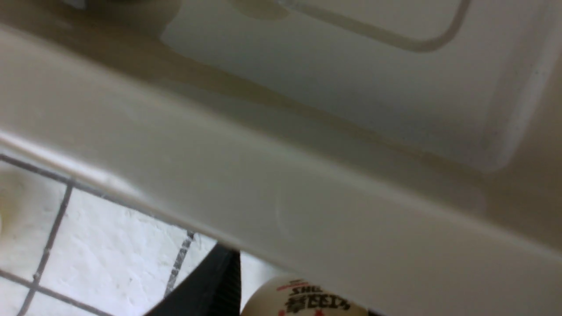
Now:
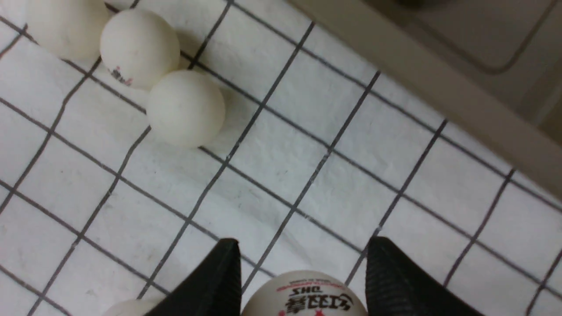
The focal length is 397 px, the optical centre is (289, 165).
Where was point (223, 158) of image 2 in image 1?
[27, 279]
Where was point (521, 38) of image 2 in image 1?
out of view
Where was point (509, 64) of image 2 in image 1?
[462, 19]
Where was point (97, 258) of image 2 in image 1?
out of view
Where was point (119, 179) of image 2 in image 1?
out of view
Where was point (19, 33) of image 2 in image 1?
out of view
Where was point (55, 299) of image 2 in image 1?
out of view
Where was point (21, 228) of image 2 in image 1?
out of view
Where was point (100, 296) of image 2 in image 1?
out of view
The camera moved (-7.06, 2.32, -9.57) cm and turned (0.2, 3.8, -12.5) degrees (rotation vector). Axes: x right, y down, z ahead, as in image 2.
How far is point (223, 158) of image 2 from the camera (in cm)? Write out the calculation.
Same point in image 1: (27, 279)
Lens distortion: small
Without the rotation = (27, 279) rotated by (-0.2, -3.8, 12.5) degrees = (-33, 221)
Shift in x = -33 - 223 = -256 px
Pixels from centre = -33 - 289 = -322 px
Depth = (focal length * move right - pixels from centre * move ahead) / shift = (397 * (-7.06) - (-322) * (-9.57)) / (-256) = (-2802.82 - 3081.54) / (-256) = -5884.36 / (-256) = 23.0 cm
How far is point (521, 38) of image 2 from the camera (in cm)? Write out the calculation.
Same point in image 1: out of view, so can't triangulate
Estimated depth: about 23.5 cm
